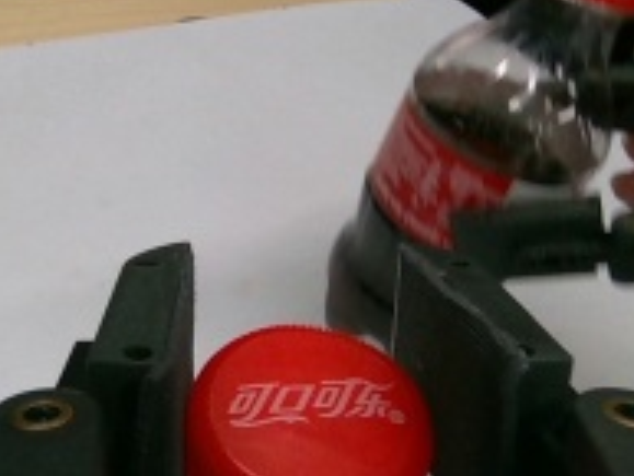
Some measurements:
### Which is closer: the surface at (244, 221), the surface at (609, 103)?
The surface at (609, 103).

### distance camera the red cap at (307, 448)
8.8 cm.

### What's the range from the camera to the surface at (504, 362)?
8.1 cm.

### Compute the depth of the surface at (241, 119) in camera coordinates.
42.7 cm.

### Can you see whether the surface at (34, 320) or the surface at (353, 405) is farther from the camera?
The surface at (34, 320).

